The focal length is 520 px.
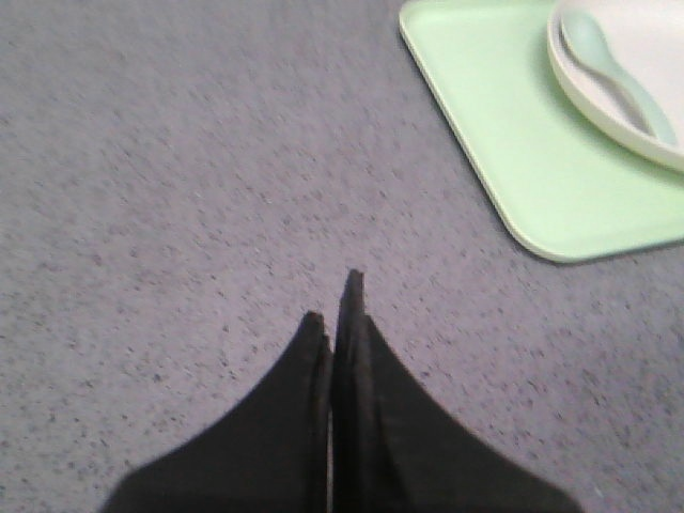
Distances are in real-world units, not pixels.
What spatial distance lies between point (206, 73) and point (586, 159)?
0.29m

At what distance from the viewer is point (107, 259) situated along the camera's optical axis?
30.3cm

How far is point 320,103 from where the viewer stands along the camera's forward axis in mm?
398

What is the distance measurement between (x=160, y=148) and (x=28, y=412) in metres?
0.18

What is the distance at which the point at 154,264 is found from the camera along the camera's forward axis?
0.992 ft

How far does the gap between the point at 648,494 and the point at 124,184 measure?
0.33 metres

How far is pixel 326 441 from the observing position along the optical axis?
0.09 metres

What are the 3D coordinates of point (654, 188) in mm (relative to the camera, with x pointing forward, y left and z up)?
(365, -215, 31)

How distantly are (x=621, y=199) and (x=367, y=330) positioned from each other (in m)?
0.31

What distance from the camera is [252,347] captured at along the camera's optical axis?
277mm

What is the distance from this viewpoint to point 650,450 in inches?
10.20

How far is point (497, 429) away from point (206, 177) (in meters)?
0.23

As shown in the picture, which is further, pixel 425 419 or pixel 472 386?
pixel 472 386

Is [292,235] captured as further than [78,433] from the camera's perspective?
Yes

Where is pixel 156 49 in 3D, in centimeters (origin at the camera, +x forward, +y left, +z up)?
(42.0, 14.8, 14.6)

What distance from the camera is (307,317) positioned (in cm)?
12.1

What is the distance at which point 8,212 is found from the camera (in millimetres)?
317

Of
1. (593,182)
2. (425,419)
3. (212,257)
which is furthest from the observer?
(593,182)

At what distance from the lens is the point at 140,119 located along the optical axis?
374 mm

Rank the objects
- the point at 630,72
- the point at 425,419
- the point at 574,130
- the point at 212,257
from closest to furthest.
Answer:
the point at 425,419 < the point at 212,257 < the point at 574,130 < the point at 630,72

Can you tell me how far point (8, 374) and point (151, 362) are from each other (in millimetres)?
67

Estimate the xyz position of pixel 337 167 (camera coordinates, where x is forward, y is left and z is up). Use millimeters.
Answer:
(361, 4, 45)

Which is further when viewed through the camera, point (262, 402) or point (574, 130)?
point (574, 130)
